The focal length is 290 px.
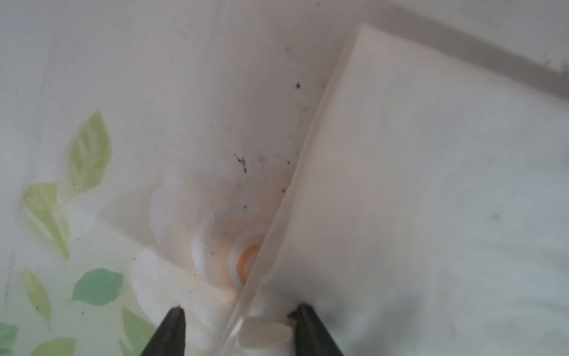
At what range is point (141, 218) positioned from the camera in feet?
0.340

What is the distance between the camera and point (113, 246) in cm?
10.8

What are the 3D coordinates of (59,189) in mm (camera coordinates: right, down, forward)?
(-89, 4, 102)

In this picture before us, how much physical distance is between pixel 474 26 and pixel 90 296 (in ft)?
0.529

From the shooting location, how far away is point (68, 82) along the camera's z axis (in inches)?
3.56

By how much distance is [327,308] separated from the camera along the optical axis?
3.53 inches

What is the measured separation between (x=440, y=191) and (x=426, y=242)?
0.014 meters

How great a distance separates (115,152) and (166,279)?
5.0 centimetres

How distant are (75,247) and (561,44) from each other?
0.169 metres

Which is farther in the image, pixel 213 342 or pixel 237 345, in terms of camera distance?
pixel 213 342

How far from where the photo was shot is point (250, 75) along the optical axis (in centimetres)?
8.8

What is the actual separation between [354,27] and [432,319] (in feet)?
0.266

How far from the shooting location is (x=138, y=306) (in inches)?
4.52

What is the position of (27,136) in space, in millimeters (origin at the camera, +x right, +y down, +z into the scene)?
(-99, -15, 97)

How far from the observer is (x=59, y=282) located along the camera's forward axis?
0.114m

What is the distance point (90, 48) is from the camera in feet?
0.286

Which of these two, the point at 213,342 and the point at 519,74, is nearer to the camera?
the point at 519,74

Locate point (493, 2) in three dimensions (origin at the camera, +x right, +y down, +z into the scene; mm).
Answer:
(53, -43, 81)

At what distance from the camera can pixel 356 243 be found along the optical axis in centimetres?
8.5

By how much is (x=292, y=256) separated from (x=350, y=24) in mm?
64
